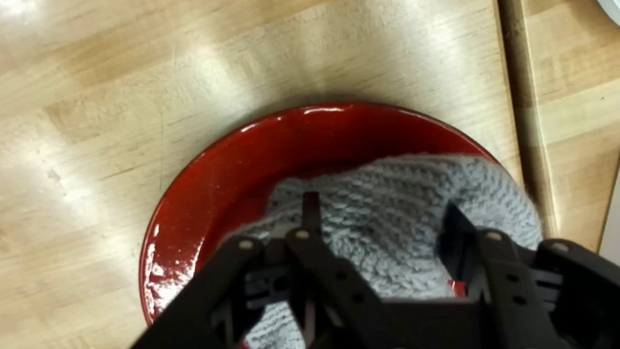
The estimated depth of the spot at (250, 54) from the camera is 8 in.
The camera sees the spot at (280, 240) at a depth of 5 in.
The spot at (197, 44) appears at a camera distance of 8 in.
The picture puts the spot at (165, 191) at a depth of 9 in.
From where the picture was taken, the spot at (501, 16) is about 8 in away.
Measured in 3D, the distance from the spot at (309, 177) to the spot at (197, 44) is 4 in.
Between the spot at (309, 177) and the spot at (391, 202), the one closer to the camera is the spot at (391, 202).
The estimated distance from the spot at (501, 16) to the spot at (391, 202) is 5 in.
